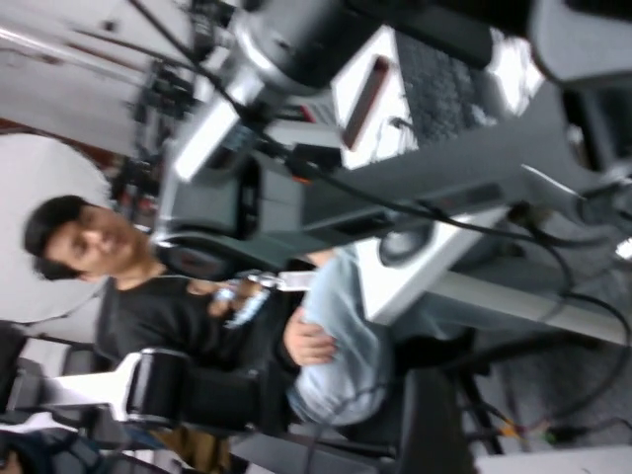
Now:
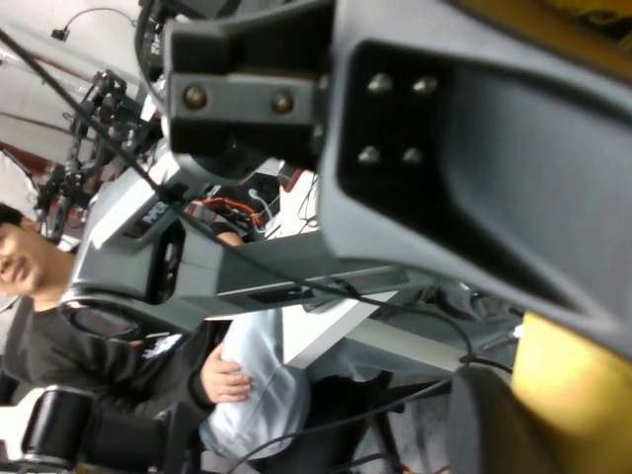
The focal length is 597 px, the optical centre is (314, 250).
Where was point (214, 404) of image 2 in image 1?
[300, 367]
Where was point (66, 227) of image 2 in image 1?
[139, 217]
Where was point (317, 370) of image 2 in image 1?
[399, 330]
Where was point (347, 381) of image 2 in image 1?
[429, 340]
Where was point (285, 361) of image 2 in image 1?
[367, 318]
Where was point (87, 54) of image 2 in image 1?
[138, 44]
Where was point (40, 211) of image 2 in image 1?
[115, 202]
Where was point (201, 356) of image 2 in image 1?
[281, 324]
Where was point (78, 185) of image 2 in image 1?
[147, 172]
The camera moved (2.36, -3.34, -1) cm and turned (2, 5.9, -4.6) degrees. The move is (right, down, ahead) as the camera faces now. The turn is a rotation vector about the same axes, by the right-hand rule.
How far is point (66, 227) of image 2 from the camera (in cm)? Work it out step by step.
Match in image 1: (139, 217)
Lens distortion: small
Without the rotation = (139, 217) rotated by (-2, -5.9, 4.6) degrees = (73, 220)
Shift in x = 73 − 66 = 7 px, too small to triangulate
Estimated depth ≈ 219.3 cm
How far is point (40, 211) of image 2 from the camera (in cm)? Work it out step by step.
Match in image 1: (115, 202)
Lens distortion: small
Without the rotation = (115, 202) rotated by (-2, -5.9, 4.6) degrees = (49, 202)
Shift in x = 49 − 40 = 9 px, too small to triangulate
Estimated depth ≈ 223.5 cm
